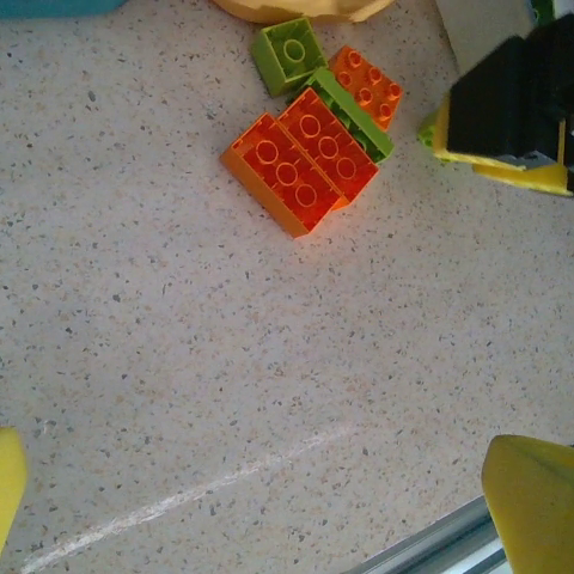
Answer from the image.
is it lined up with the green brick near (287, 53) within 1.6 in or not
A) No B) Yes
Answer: A)
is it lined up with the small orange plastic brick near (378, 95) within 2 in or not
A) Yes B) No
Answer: B)
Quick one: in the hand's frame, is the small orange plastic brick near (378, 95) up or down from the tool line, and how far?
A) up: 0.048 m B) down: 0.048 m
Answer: A)
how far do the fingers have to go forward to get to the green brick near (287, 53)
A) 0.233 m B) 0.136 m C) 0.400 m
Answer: A)
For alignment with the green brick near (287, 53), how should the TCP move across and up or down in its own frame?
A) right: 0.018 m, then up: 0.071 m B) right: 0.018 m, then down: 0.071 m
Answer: A)
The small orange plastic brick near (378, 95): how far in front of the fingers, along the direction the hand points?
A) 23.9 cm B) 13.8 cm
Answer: A)
